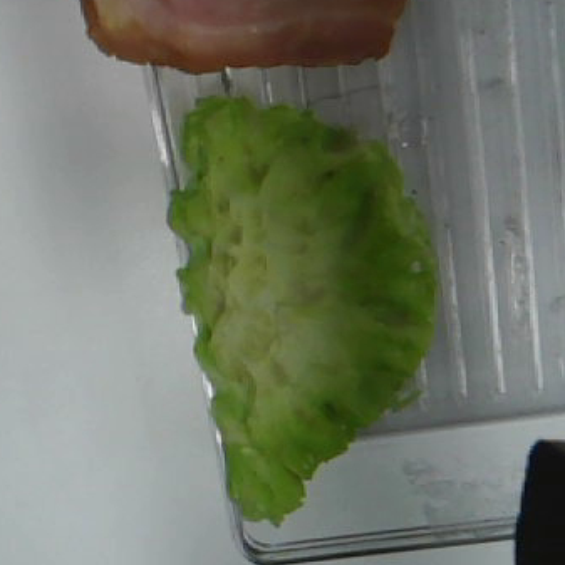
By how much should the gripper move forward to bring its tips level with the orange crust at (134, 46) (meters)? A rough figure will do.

The orange crust at (134, 46) is 0.07 meters ahead.

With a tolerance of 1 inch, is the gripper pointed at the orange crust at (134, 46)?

No

